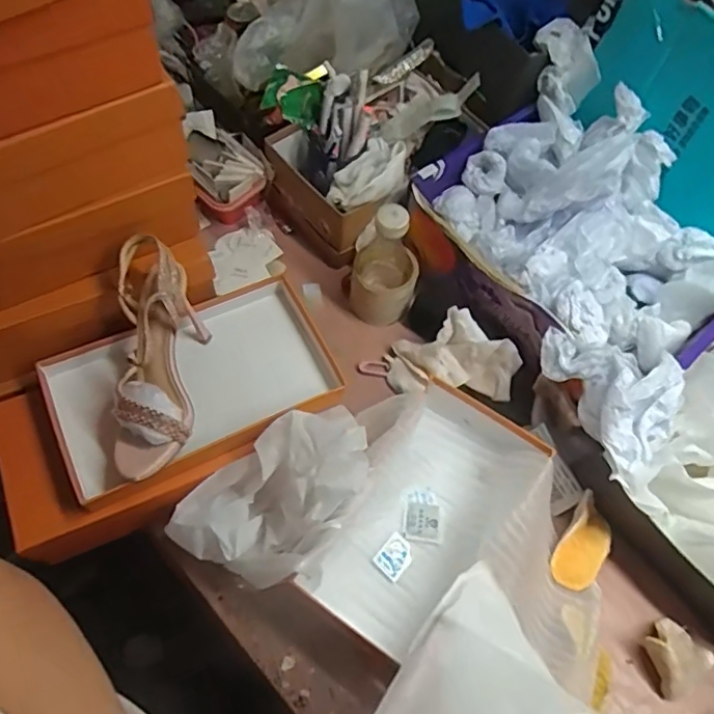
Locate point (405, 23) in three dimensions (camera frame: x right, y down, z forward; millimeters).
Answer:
(73, -504, 877)

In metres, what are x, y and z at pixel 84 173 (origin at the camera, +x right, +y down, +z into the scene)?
(-0.245, -0.165, 0.523)

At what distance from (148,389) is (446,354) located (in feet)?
1.208

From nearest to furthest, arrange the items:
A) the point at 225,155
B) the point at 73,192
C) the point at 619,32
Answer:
the point at 73,192
the point at 619,32
the point at 225,155

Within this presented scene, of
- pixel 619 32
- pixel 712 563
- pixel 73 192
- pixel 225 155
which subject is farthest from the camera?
pixel 225 155

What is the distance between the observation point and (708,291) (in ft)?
2.399

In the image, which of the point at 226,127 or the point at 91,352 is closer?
the point at 91,352

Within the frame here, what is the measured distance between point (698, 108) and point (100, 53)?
667 millimetres

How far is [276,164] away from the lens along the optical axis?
85.5cm

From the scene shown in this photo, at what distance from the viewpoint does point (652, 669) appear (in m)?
0.633

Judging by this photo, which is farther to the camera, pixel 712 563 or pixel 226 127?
pixel 226 127

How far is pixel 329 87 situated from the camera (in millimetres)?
839

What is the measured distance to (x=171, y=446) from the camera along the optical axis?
1.893 feet

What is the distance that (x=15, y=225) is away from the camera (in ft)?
1.692

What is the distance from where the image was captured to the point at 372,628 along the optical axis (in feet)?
2.046

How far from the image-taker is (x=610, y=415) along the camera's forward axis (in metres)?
0.597

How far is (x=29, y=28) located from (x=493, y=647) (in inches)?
20.98

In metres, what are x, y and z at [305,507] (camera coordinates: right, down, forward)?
(-0.053, 0.156, 0.601)

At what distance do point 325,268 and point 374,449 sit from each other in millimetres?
334

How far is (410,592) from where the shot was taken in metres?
0.649

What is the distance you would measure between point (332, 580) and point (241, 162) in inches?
23.10

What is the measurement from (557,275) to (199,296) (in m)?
0.439

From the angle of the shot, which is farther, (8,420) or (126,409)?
(8,420)
